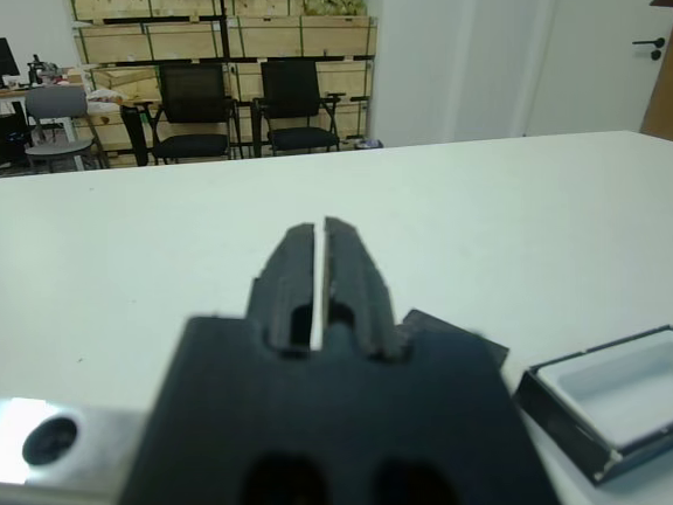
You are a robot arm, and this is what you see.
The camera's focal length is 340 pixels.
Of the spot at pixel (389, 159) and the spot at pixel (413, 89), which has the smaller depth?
The spot at pixel (389, 159).

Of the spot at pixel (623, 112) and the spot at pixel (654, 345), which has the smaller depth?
The spot at pixel (654, 345).

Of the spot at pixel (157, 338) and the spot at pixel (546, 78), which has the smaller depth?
The spot at pixel (157, 338).

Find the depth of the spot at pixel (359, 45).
Approx. 258 cm.

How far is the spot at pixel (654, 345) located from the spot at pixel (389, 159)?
Approx. 50 cm.

